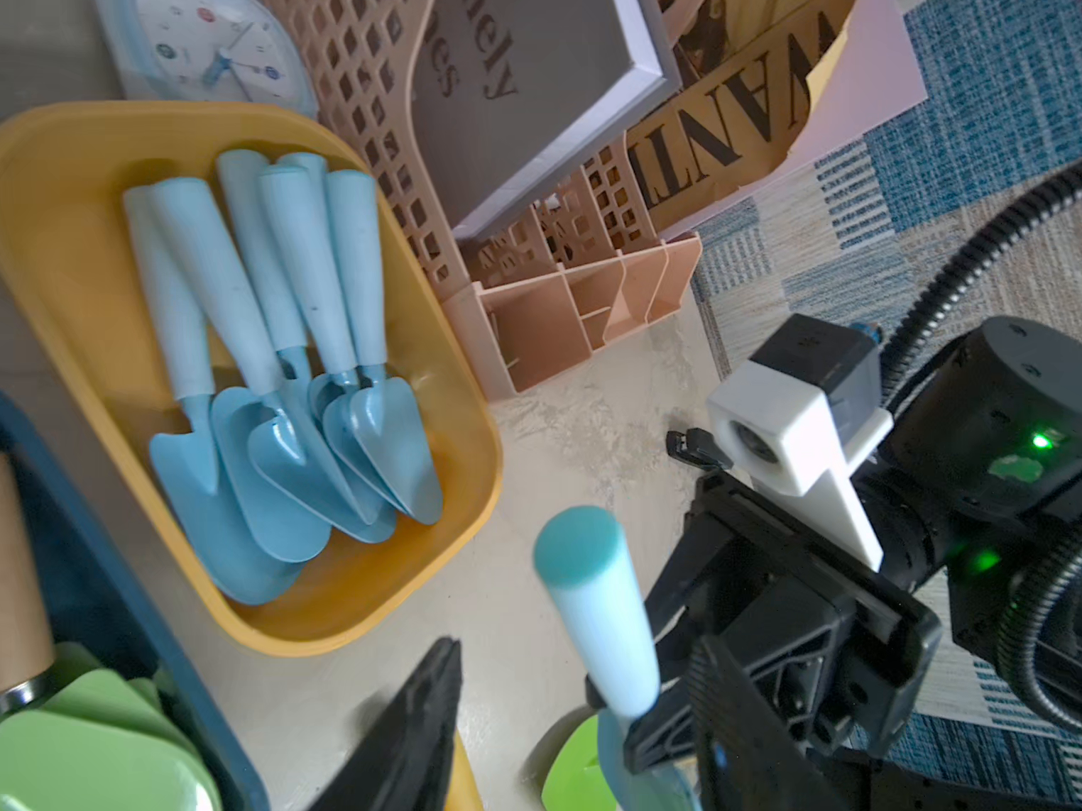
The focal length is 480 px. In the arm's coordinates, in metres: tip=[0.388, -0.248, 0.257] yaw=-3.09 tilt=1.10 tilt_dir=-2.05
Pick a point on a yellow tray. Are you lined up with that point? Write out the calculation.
Yellow tray: at (56, 221)
Going straight down, the gripper lands at: (305, 633)
Error right in the image ≈ -0.124 m
Error up in the image ≈ 0.156 m
Image right, in the arm's axes = (cos(yaw), sin(yaw)) = (cos(-3.09), sin(-3.09)) = (-0.999, -0.052)
Image up, in the arm's axes = (-sin(yaw), cos(yaw)) = (0.052, -0.999)
Move = error right × image right + error up × image up = -0.124 × (-0.999, -0.052) + 0.156 × (0.052, -0.999) = (0.132, -0.149) m
New position = tip + move = (0.388, -0.248) + (0.132, -0.149) = (0.520, -0.397) m
Length of the move = √(0.132² + (-0.149)²) = 0.199 m
Lined up (within 0.02 m)? 0.199 ≥ 0.02, so no
